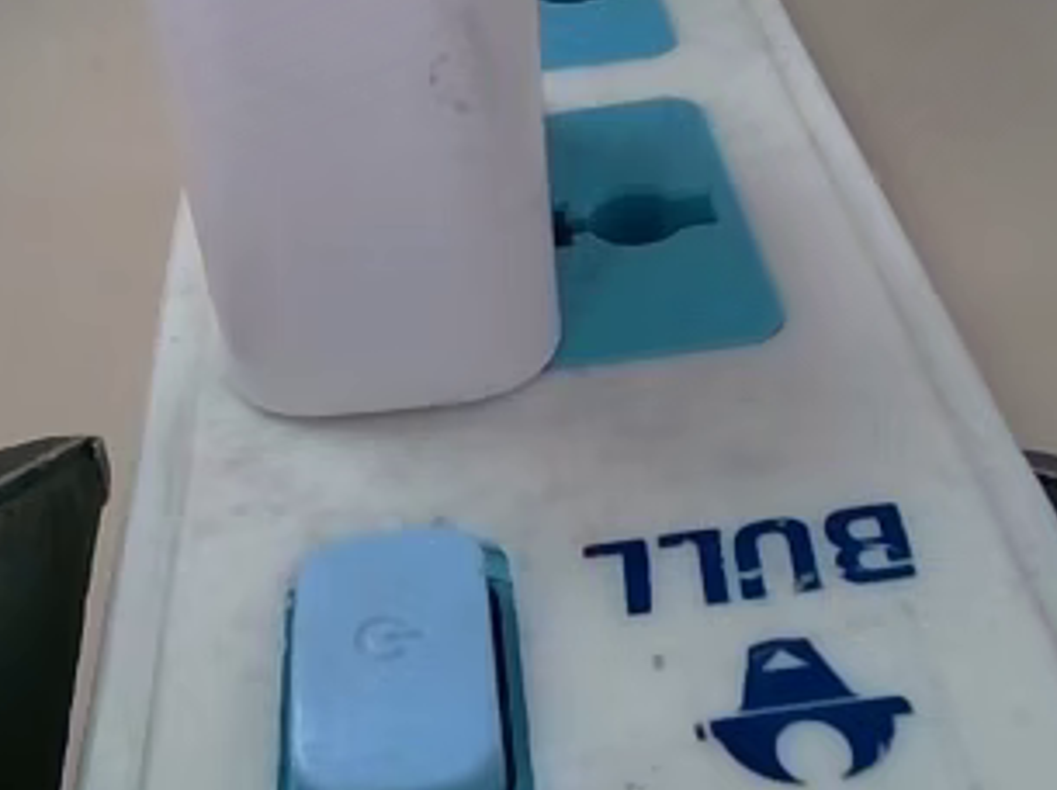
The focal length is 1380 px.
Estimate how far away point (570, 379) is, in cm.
9.1
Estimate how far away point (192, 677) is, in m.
0.076
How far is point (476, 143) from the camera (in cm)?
7.9
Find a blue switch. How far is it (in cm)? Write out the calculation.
Location: (396, 715)
Edges: (284, 694), (495, 681)
Span in pixels = sqrt((495 - 284)**2 + (694 - 681)**2) = 211 px
Real span ~ 1.1 cm
Depth = focal length * real span / span in pixels = 1380 * 1.1 / 211 = 7.2 cm
